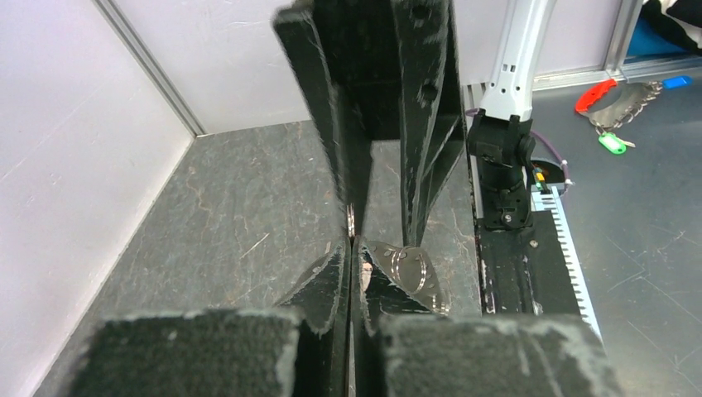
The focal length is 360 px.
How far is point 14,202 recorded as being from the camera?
0.592 meters

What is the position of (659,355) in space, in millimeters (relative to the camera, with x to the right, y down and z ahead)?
(339, 175, 398)

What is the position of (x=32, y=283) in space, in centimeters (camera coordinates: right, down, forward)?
(-55.5, 14.3, 60.8)

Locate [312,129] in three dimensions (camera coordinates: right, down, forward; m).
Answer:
(-0.106, -0.169, 0.858)

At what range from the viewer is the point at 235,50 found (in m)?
0.817

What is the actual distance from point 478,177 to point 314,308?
59.1 centimetres

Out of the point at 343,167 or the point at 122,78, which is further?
the point at 122,78

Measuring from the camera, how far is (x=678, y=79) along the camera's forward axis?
0.655m

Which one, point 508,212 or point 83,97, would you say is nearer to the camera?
point 508,212

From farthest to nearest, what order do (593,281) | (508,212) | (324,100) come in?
(508,212) → (593,281) → (324,100)

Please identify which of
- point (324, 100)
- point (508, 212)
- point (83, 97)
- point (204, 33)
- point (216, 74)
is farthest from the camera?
point (216, 74)

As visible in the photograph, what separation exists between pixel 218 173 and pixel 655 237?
82.1 centimetres

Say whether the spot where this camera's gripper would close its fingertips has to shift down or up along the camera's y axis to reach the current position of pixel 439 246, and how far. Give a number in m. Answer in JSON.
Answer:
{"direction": "down", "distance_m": 0.054}

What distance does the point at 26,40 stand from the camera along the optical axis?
62.8cm

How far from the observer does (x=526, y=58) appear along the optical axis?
0.448 m

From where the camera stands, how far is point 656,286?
0.444m

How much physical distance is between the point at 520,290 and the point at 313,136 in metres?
0.550

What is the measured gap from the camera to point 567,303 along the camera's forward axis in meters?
0.457

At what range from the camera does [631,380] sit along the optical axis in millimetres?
389

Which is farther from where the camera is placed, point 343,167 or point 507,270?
point 507,270

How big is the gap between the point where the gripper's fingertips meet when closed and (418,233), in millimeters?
45

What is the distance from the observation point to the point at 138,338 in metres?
0.032

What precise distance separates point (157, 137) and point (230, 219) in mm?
347

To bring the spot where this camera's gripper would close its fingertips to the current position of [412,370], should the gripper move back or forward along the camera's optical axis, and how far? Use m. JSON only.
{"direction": "back", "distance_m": 0.119}

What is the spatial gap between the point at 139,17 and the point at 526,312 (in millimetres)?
949

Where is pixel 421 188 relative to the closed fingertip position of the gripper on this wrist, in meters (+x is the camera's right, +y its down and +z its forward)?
(0.034, -0.024, 0.027)

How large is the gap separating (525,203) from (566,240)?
7.9cm
